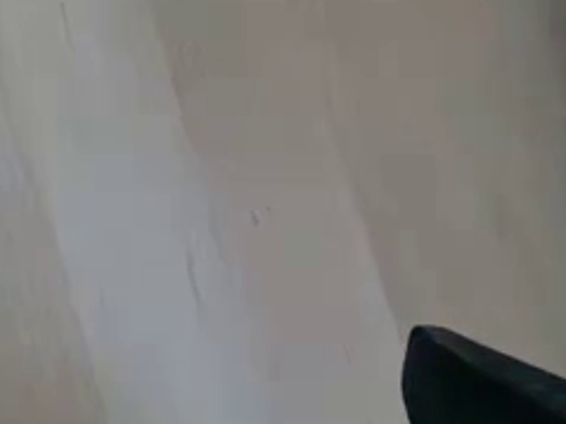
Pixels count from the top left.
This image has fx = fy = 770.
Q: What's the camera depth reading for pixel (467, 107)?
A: 278 mm
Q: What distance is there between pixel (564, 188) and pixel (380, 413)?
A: 103 mm
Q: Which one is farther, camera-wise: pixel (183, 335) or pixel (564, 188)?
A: pixel (564, 188)
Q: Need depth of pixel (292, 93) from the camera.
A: 251 mm
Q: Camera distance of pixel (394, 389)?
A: 245 mm
